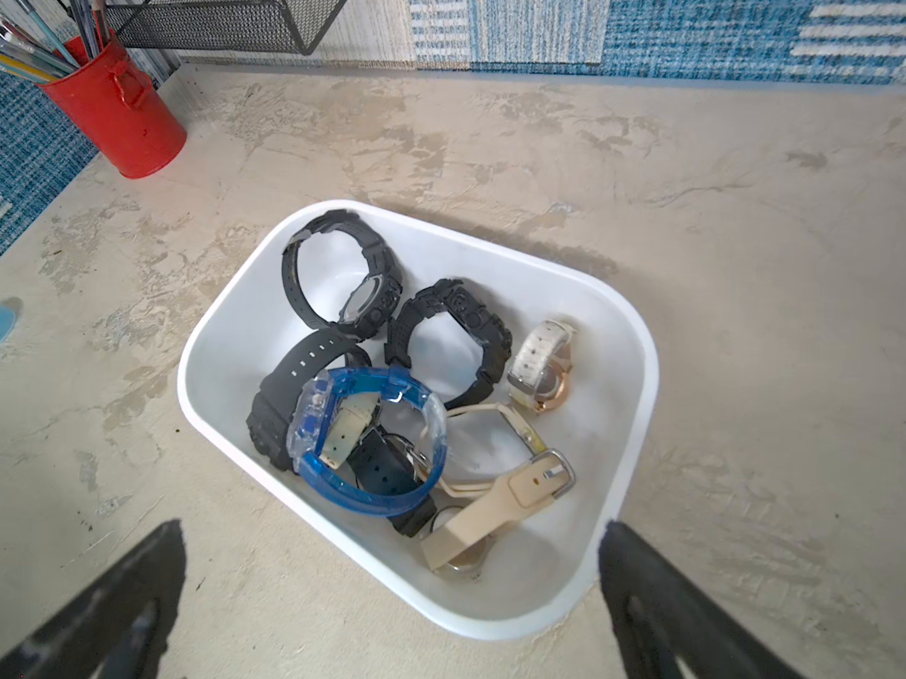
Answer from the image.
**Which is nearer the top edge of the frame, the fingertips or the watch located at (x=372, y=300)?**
the watch located at (x=372, y=300)

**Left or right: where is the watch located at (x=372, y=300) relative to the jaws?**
left

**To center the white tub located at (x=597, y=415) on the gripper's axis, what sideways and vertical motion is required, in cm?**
right 11.5 cm / down 6.7 cm

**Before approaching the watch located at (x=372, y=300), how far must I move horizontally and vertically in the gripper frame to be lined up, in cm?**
left 1.6 cm / down 3.0 cm

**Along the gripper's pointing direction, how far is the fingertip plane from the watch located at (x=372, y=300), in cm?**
19.4 cm

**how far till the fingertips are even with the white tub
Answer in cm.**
13.0 cm

